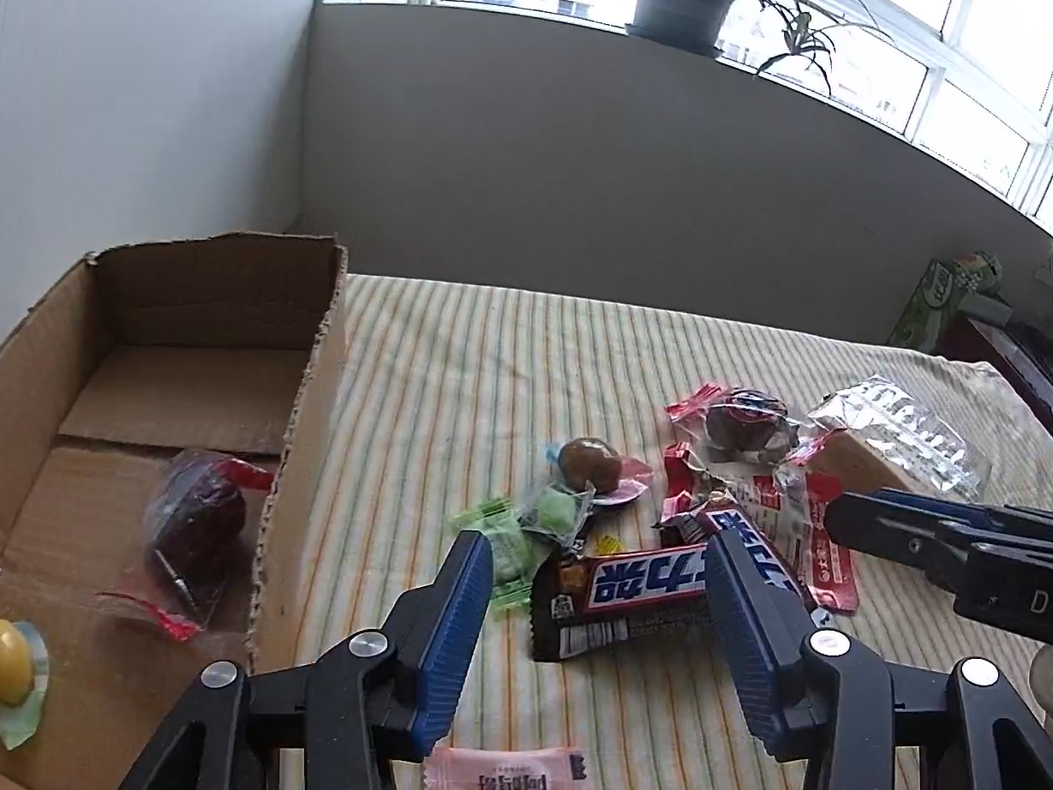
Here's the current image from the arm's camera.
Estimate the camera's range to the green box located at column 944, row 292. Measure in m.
0.824 meters
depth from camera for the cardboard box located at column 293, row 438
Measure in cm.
13.1 centimeters
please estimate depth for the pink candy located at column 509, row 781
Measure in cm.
12.4 centimeters
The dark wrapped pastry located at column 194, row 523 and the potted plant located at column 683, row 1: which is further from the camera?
The potted plant
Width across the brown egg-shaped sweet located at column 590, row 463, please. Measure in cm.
2.8 centimeters
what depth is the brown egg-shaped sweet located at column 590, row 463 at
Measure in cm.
21.6 centimeters
